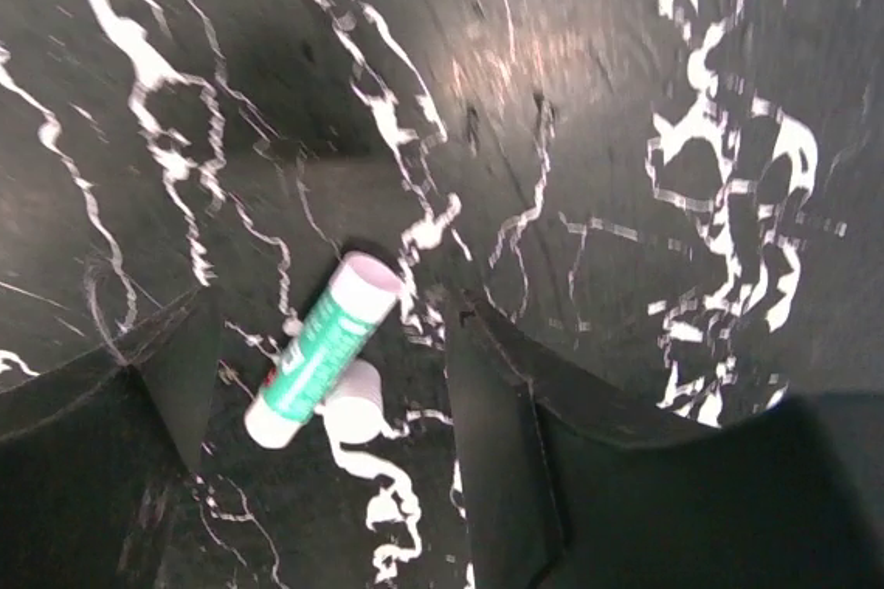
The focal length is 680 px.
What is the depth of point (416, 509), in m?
0.276
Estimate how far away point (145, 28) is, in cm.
18.5
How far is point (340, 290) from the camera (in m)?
0.209
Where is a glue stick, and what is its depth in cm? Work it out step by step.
Position in the image: (365, 287)
Edges: (297, 338), (344, 368)
Span in pixels = sqrt((344 - 297)^2 + (368 - 338)^2) = 56 px
True span ≈ 1.8 cm
Distance = focal length * true span / span in pixels = 680 * 1.8 / 56 = 21.9 cm
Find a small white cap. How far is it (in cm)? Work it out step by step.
Position in the image: (273, 430)
Edges: (246, 410), (287, 440)
Span in pixels = sqrt((287 - 246)^2 + (440 - 410)^2) = 51 px
True span ≈ 1.8 cm
Distance = focal length * true span / span in pixels = 680 * 1.8 / 51 = 24.0 cm
